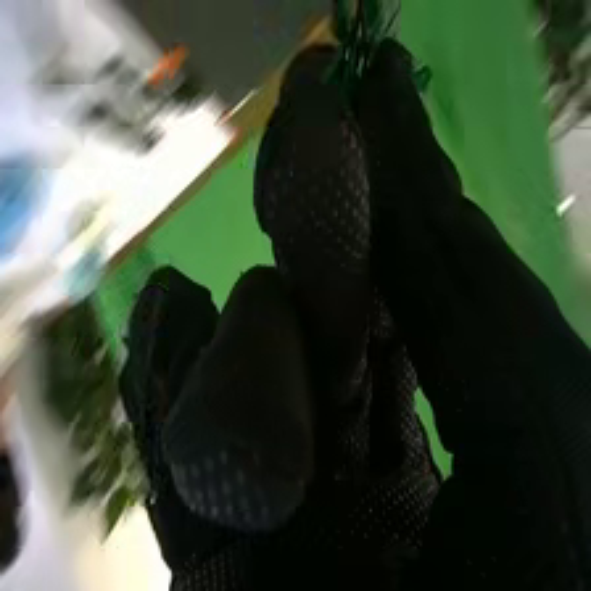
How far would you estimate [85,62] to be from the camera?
0.540 ft

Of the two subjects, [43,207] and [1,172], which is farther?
[43,207]

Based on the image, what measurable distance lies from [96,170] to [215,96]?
108 mm

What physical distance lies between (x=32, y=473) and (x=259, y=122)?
2.98 m

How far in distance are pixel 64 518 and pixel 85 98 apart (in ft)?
10.37

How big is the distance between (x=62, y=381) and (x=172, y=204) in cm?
291.1

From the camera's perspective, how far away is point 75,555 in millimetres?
2501

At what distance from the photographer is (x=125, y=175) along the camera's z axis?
0.921 feet

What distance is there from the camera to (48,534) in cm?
239.0

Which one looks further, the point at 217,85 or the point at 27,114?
the point at 217,85

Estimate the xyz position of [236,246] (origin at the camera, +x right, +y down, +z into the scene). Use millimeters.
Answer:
(-276, -117, 1321)

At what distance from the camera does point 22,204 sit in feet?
0.60

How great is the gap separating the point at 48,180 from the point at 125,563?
134.63 inches

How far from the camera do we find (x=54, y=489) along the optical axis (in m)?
2.46

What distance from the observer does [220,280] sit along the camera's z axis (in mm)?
1336

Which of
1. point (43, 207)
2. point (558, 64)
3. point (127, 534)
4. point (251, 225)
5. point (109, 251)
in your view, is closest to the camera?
point (43, 207)

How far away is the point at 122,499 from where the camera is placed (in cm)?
280.7

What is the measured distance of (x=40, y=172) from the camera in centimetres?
20.4

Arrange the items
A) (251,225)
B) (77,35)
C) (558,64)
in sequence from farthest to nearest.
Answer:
(558,64) > (251,225) > (77,35)

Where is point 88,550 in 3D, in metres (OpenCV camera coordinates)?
(-1.849, 1.270, 2.600)

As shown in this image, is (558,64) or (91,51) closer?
(91,51)

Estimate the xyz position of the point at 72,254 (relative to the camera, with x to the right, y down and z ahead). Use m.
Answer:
(-0.229, -0.022, 0.299)

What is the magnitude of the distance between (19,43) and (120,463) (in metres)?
3.23
